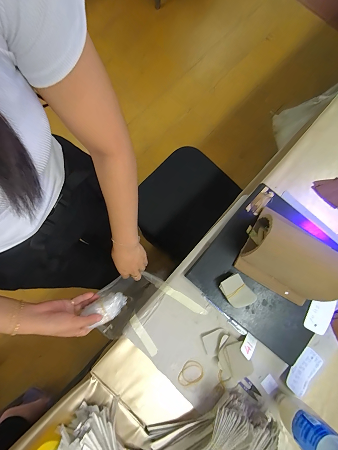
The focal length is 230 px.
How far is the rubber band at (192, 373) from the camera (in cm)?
52.5
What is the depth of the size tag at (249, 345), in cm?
52.7
